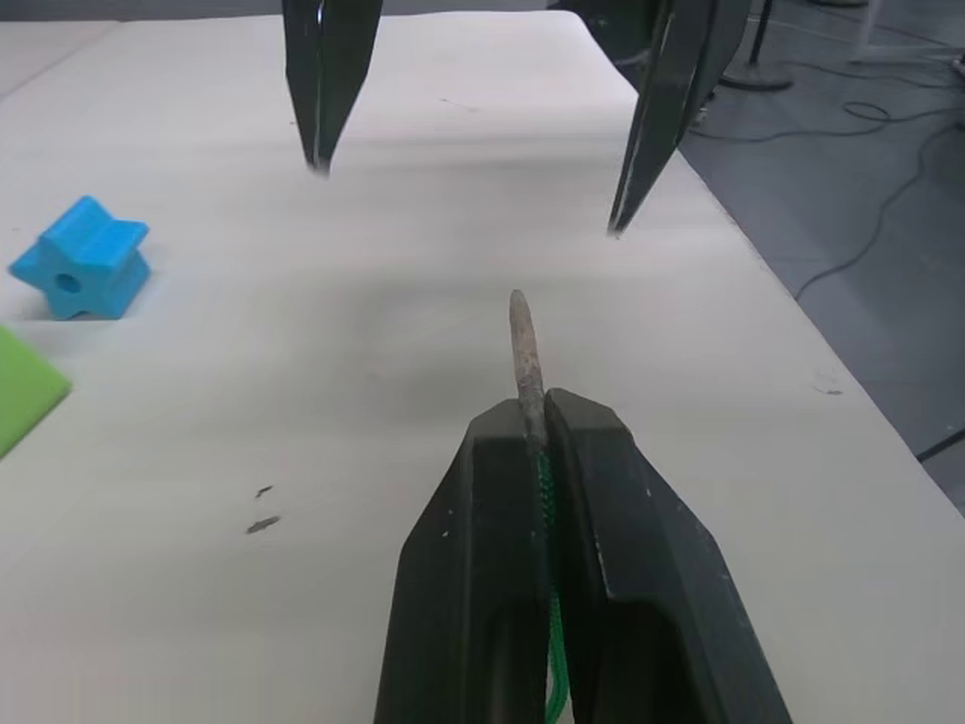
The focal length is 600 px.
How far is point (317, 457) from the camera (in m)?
0.152
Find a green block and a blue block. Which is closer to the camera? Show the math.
Green block: pixel (32, 385), depth ~ 16.3 cm
Blue block: pixel (85, 263), depth ~ 18.4 cm
Compare the depths: 16.3 < 18.4
Answer: green block
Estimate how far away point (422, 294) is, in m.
0.204
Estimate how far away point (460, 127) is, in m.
0.324
